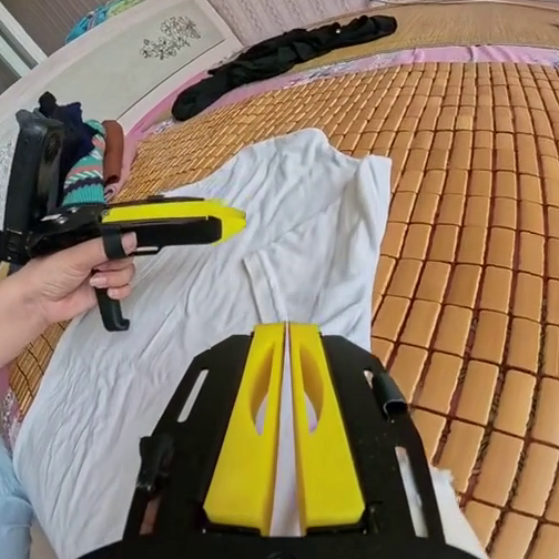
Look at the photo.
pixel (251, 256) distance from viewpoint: 31.7 centimetres
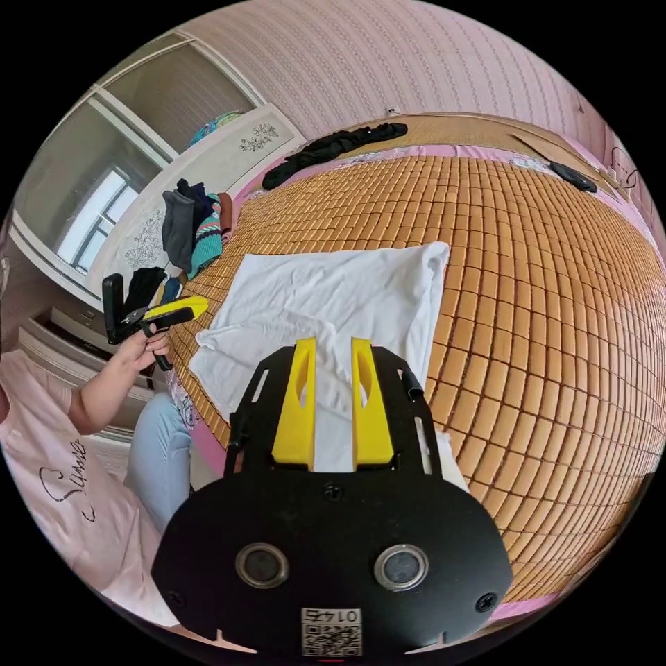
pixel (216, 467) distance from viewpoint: 26.8 centimetres
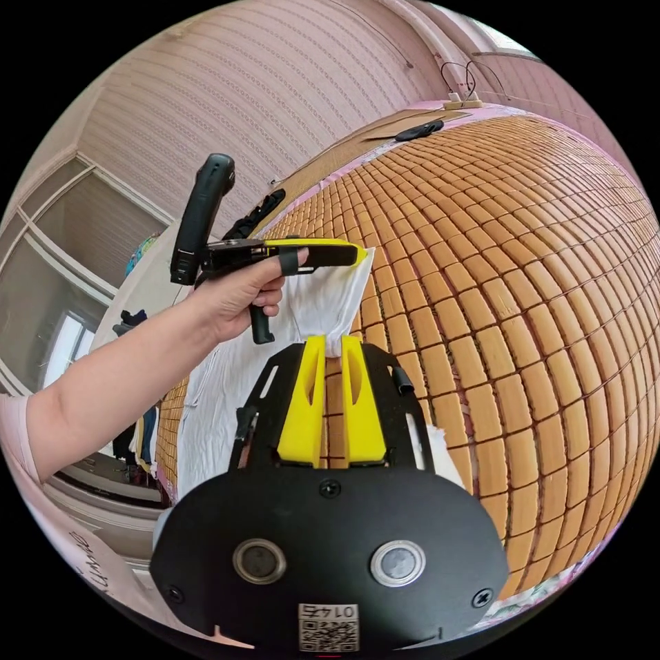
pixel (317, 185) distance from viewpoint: 57.9 centimetres
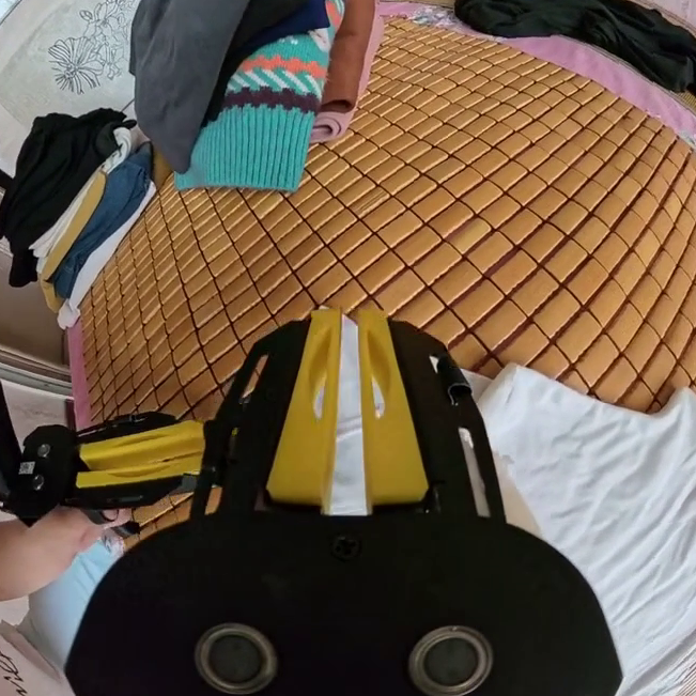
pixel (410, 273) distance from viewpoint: 22.6 centimetres
